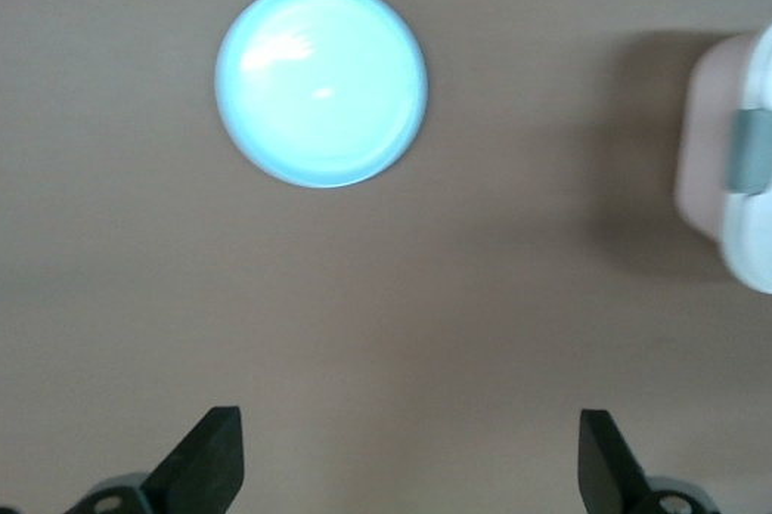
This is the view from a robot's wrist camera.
What forward distance along the tool axis separates the fingertips from the light blue plate at (x=321, y=84)?

Approx. 38.3cm.

Q: in the gripper's frame, how should the end effector translate to align with the light blue plate at (x=321, y=84)?

Left by 10.7cm, then up by 16.0cm.

